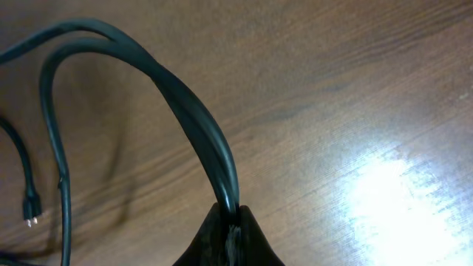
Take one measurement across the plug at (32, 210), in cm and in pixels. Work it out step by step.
Real span: about 3.1 cm
Edges: (32, 191), (32, 222)
Span in the image = 222 - 191 = 31 px
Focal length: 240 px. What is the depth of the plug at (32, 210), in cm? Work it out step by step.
Distance = focal length * real span / span in the image = 240 * 3.1 / 31 = 24.0 cm
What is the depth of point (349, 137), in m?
0.225
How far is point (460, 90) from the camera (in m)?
0.222
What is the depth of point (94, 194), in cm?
22.6
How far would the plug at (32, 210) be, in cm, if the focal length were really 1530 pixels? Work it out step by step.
Distance = focal length * real span / span in the image = 1530 * 3.1 / 31 = 153.0 cm
